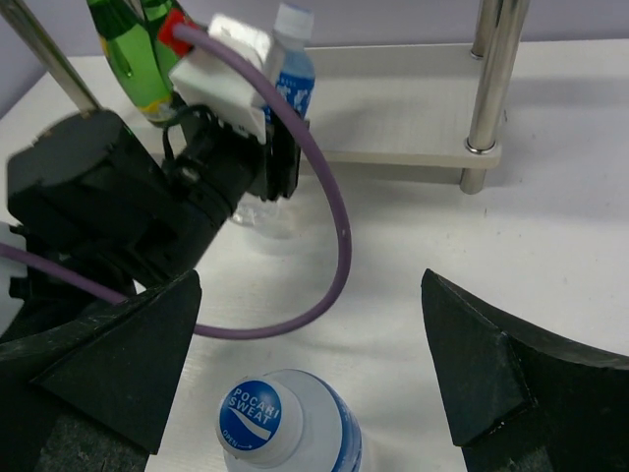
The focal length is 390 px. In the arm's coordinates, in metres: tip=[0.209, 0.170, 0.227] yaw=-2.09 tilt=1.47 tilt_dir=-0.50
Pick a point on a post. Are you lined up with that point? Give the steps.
Post: pixel (42, 44)
Going straight down, the gripper lands at: (367, 400)
Gap right in the image ≈ -0.303 m
Gap up in the image ≈ 0.323 m
Image right, in the arm's axes = (cos(yaw), sin(yaw)) = (cos(-2.09), sin(-2.09)) = (-0.496, -0.868)
Image up, in the arm's axes = (-sin(yaw), cos(yaw)) = (0.868, -0.496)
Move = gap right × image right + gap up × image up = -0.303 × (-0.496, -0.868) + 0.323 × (0.868, -0.496) = (0.431, 0.103) m
Target = tip + move = (0.209, 0.170) + (0.431, 0.103) = (0.640, 0.273) m
Distance to move = √(0.431² + 0.103²) = 0.443 m
Lined up (within 0.02 m)? 0.443 ≥ 0.02, so no
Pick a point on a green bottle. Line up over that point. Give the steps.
Green bottle: pixel (125, 39)
Going straight down, the gripper lands at: (367, 400)
Gap right in the image ≈ -0.219 m
Gap up in the image ≈ 0.331 m
Image right, in the arm's axes = (cos(yaw), sin(yaw)) = (cos(-2.09), sin(-2.09)) = (-0.496, -0.868)
Image up, in the arm's axes = (-sin(yaw), cos(yaw)) = (0.868, -0.496)
Move = gap right × image right + gap up × image up = -0.219 × (-0.496, -0.868) + 0.331 × (0.868, -0.496) = (0.396, 0.026) m
Target = tip + move = (0.209, 0.170) + (0.396, 0.026) = (0.605, 0.196) m
Distance to move = √(0.396² + 0.026²) = 0.397 m
Lined up already (within 0.02 m)? 0.397 ≥ 0.02, so no
